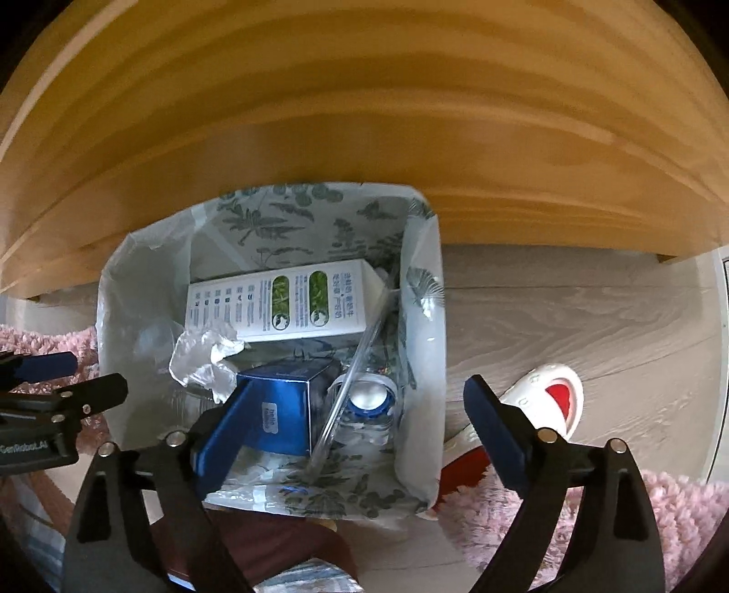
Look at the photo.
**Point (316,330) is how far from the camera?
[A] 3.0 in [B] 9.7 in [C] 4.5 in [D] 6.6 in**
B

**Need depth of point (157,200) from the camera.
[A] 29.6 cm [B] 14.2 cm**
B

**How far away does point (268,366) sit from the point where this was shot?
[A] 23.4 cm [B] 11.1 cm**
A

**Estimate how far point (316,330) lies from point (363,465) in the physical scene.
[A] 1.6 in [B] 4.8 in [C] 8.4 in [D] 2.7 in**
B

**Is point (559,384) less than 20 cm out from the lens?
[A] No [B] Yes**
A

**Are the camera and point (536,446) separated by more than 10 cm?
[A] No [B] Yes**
A

